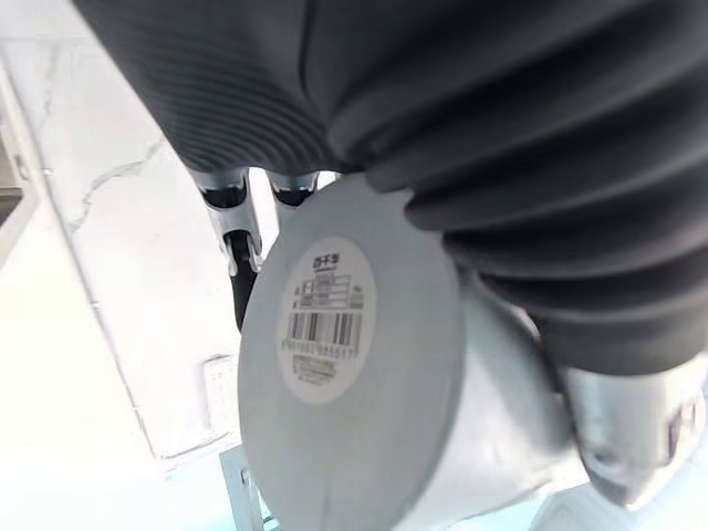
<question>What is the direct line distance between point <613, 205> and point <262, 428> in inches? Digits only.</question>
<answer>4</answer>
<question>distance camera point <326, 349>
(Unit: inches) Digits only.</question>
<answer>3</answer>
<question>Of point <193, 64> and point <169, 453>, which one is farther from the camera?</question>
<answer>point <169, 453></answer>
